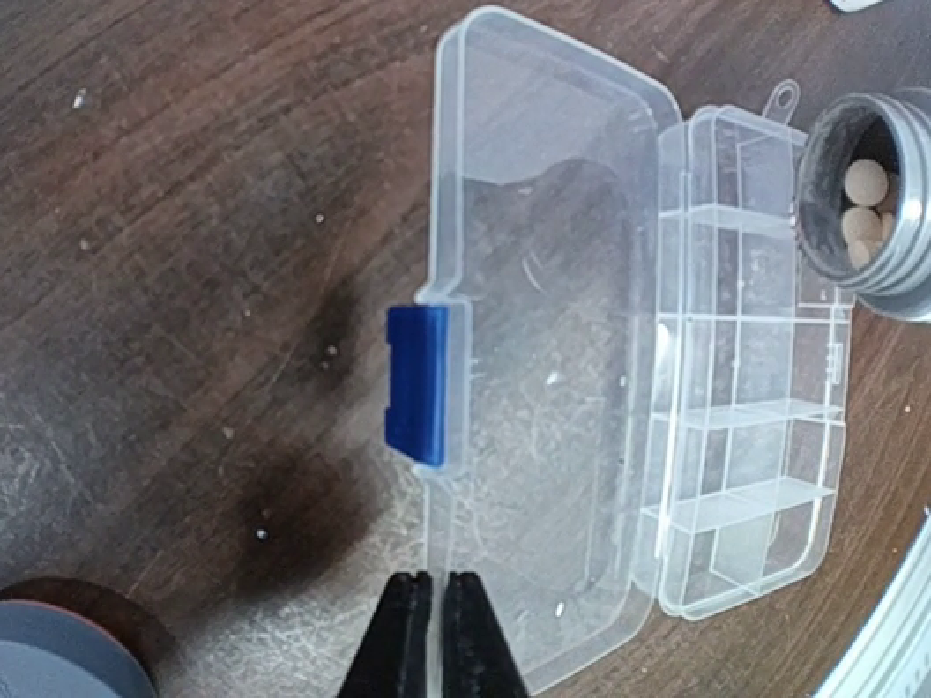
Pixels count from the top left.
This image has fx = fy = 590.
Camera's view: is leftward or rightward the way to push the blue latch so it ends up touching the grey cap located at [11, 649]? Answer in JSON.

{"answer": "leftward"}

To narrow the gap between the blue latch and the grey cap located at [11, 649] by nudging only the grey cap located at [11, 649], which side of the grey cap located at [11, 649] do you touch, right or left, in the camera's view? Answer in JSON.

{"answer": "left"}

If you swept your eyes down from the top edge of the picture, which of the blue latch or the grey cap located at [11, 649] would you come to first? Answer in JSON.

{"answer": "the blue latch"}

